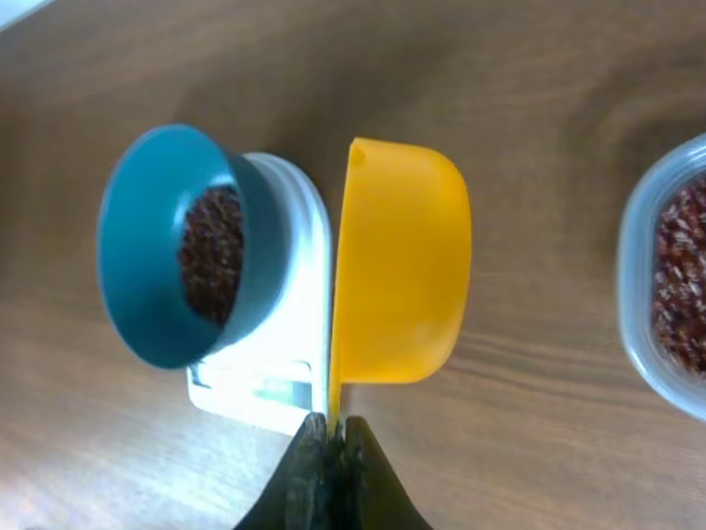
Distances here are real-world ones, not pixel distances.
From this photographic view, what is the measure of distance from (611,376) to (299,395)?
0.699 ft

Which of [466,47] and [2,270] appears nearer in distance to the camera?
[466,47]

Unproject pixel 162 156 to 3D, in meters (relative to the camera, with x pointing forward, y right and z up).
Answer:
(0.356, -0.144, 0.082)

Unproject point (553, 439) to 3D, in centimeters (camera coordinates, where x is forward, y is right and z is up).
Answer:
(28.5, 11.9, -10.4)

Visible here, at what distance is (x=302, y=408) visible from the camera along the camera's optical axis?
0.366 m

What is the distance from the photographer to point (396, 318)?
9.8cm

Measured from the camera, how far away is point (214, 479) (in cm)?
44.4

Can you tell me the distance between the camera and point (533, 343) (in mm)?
293

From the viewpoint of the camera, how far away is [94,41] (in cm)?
57.7

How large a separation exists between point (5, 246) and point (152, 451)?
1.440 feet

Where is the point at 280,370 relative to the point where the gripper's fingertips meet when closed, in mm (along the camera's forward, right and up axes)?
(280, -55, -48)

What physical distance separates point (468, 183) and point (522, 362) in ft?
0.392

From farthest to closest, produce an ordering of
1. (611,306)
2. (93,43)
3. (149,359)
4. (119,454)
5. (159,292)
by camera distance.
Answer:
(93,43)
(119,454)
(159,292)
(149,359)
(611,306)

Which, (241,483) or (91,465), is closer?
(241,483)

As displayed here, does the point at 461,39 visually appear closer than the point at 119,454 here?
Yes

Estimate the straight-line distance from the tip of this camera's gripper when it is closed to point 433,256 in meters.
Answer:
0.041

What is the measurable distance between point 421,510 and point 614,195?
0.239m

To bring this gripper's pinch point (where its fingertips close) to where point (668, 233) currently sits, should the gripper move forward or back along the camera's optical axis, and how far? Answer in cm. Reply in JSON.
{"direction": "forward", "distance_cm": 11.7}

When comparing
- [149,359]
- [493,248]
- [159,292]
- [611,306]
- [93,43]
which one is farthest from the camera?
[93,43]

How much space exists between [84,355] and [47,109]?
0.343 meters

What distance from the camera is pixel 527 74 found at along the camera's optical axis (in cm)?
29.8

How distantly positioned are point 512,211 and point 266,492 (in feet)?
0.886

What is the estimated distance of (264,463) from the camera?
1.346 feet

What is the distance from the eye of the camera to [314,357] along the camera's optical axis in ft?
1.165

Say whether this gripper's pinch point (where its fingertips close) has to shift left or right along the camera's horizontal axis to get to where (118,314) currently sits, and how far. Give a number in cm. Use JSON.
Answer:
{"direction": "left", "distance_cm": 18.0}

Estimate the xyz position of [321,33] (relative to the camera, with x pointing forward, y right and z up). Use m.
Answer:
(0.386, -0.026, 0.189)

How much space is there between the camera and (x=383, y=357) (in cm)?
10.0
